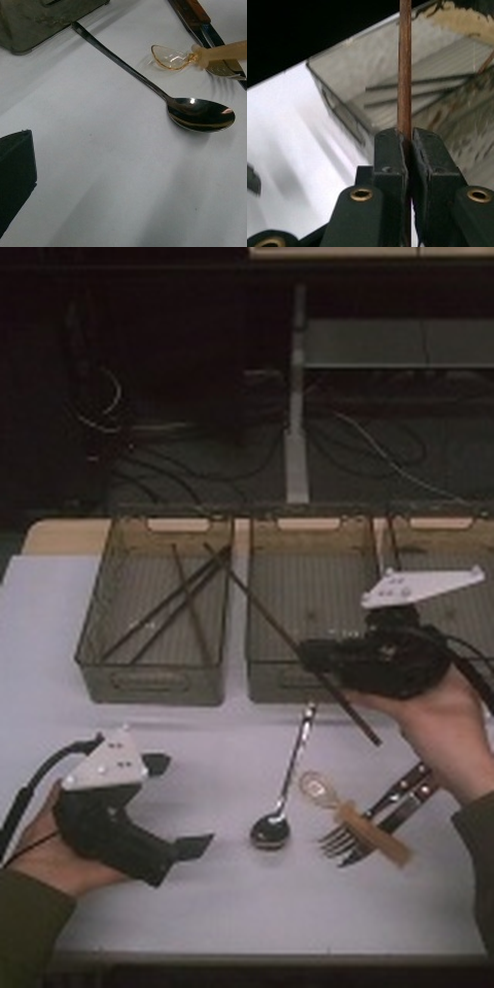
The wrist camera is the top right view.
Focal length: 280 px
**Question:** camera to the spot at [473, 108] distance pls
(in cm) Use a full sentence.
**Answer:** From the lens, the spot at [473, 108] is about 20.8 cm away.

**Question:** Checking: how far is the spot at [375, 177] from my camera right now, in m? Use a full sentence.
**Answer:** The spot at [375, 177] is at a depth of 0.072 m.

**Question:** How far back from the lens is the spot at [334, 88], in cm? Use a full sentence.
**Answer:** The camera is separated from the spot at [334, 88] by 34.8 cm.

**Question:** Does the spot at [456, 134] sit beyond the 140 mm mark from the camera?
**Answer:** Yes.

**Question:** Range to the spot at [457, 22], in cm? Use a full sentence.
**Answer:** The z-distance from the camera to the spot at [457, 22] is 39.7 cm.

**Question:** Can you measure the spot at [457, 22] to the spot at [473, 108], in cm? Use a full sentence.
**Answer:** The vector from the spot at [457, 22] to the spot at [473, 108] has a length of 23.7 cm.

